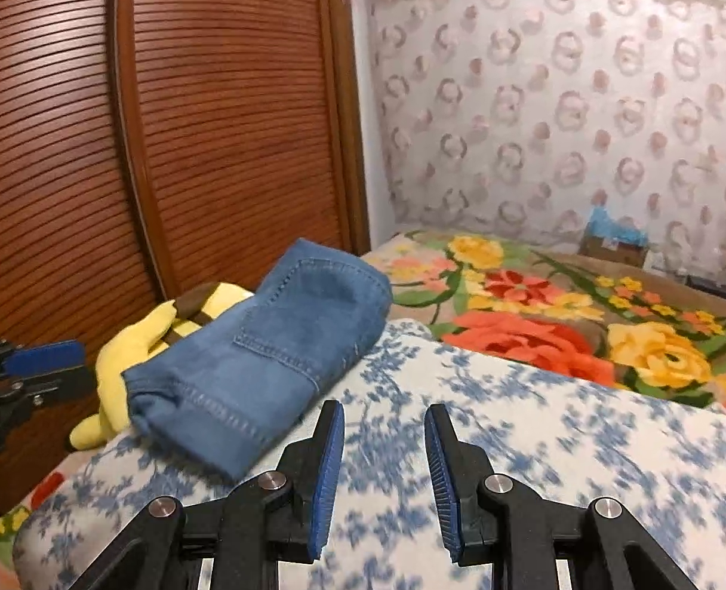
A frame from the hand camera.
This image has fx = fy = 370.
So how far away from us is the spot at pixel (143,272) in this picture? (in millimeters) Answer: 739 mm
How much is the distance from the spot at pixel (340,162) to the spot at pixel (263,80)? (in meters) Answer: 0.415 m
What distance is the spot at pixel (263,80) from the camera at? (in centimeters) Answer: 85.6 cm
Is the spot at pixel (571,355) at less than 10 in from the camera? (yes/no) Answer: no
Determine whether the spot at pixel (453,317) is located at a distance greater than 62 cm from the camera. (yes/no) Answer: yes
